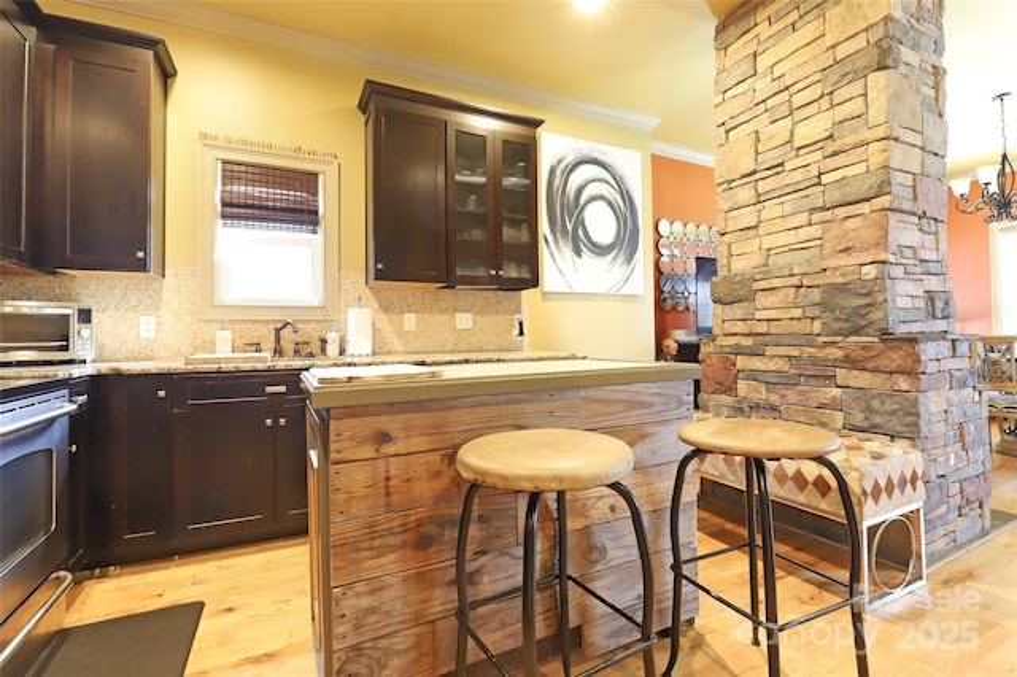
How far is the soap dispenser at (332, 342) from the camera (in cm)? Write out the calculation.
Edges: (332, 323), (331, 357)
Real span: about 21.3 cm
Span in pixels = sqrt((332 - 331)^2 + (357 - 323)^2) = 34 px
Focal length: about 460 px
Depth = focal length * real span / span in pixels = 460 * 21.3 / 34 = 288.2 cm
